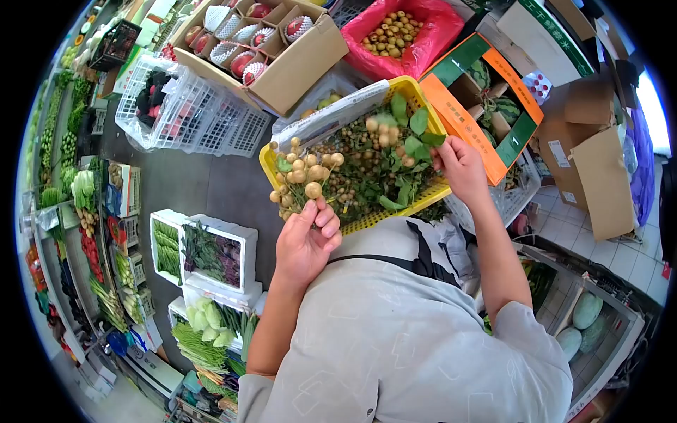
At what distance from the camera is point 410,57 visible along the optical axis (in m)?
0.528

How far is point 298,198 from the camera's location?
329 mm

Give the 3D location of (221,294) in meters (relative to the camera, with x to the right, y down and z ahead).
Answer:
(-0.899, 0.586, 1.292)

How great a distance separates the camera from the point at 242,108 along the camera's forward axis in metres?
0.992

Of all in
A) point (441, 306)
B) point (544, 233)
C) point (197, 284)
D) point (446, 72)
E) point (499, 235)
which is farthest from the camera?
point (197, 284)

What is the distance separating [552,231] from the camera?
0.911 metres

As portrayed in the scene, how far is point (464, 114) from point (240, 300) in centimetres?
159.8

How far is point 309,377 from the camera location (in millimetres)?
189

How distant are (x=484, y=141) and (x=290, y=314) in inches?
28.46

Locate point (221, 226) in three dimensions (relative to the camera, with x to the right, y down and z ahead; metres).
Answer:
(-0.877, 0.096, 1.341)

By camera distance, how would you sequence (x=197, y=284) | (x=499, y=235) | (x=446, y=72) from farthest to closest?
(x=197, y=284) → (x=446, y=72) → (x=499, y=235)

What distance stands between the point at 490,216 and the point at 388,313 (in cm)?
23.3

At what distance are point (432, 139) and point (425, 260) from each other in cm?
19.4

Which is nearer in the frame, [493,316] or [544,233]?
[493,316]

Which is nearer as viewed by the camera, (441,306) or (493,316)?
(441,306)

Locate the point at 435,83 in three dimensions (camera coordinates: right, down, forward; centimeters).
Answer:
(27.9, -40.6, 54.9)

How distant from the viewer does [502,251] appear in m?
0.309

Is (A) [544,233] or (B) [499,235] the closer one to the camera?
(B) [499,235]

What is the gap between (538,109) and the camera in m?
0.527

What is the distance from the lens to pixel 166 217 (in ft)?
4.326

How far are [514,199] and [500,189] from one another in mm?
138

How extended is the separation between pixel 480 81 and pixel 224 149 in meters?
1.324

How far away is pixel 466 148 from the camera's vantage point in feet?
1.022
